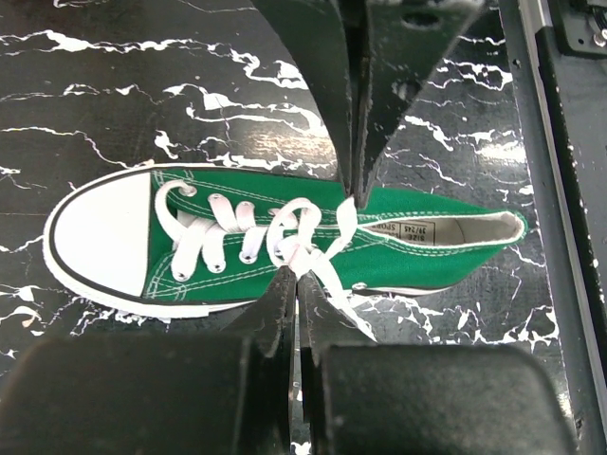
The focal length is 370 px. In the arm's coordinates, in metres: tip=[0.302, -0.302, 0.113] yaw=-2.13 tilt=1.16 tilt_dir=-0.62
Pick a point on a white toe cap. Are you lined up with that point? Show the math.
White toe cap: at (100, 228)
Spot straight below the gripper: (277, 302)
Offset right in the picture ≈ -0.099 m
Offset up in the picture ≈ 0.030 m
Picture right, in the arm's axes = (cos(yaw), sin(yaw)) = (cos(-2.13), sin(-2.13)) = (-0.531, -0.848)
Picture up, in the arm's axes = (-sin(yaw), cos(yaw)) = (0.848, -0.531)
Move = offset right * picture right + offset up * picture up = -0.099 * (-0.531, -0.848) + 0.030 * (0.848, -0.531) = (0.078, 0.068) m
New position = tip + move = (0.302, -0.302) + (0.078, 0.068) = (0.380, -0.234) m
Distance to move = sqrt(0.078^2 + 0.068^2) = 0.103 m
Lined up (within 0.02 m)? 0.103 >= 0.02, so no
